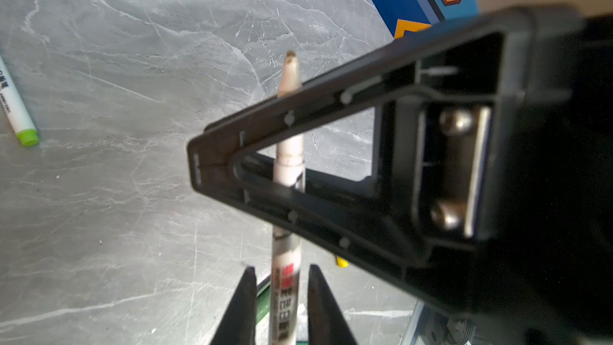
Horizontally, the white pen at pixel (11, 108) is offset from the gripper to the left.
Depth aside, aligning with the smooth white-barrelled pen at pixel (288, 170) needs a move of 0.1 centimeters right and 4.2 centimeters up.
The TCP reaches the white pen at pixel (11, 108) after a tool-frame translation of 18.3 centimeters left, 2.6 centimeters up and 9.7 centimeters forward.
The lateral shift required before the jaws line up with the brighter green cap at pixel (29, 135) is 17.2 centimeters left.
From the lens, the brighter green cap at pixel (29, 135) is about 17.1 centimeters away.
